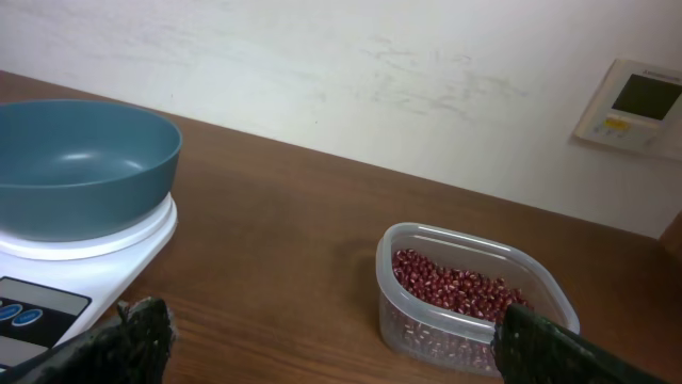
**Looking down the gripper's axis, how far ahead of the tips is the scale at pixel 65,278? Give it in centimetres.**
13.5

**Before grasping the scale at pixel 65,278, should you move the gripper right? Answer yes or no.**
No.

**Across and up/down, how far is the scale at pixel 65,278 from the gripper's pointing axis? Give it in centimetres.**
left: 20.7, down: 9.7

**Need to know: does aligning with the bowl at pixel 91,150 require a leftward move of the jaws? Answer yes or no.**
Yes.

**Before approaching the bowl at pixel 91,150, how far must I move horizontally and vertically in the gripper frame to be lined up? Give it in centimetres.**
left: 25.5, down: 3.7

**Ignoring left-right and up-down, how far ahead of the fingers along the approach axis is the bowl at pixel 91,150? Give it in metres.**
0.264

